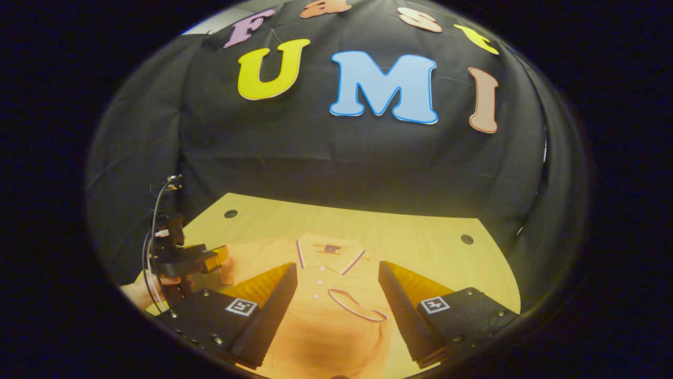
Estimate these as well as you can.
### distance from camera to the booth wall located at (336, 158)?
approximately 0.555 m

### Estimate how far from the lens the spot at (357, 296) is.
approximately 0.275 m

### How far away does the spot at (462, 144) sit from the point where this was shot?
approximately 0.438 m

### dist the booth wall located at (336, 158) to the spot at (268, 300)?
approximately 0.522 m

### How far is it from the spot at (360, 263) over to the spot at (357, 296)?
approximately 0.103 m

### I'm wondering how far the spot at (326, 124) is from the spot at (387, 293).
approximately 0.538 m

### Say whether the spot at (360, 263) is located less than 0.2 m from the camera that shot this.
no

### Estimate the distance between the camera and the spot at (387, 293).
approximately 0.109 m

